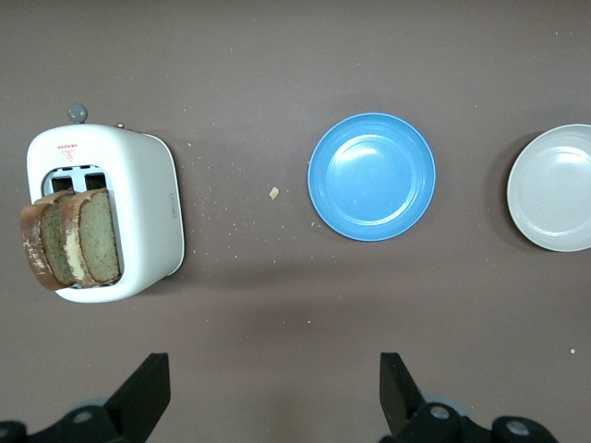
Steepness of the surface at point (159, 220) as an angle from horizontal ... 90 deg
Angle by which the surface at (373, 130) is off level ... 13 deg
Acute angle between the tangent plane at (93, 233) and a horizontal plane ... 88 deg
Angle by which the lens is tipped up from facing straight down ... 7 deg
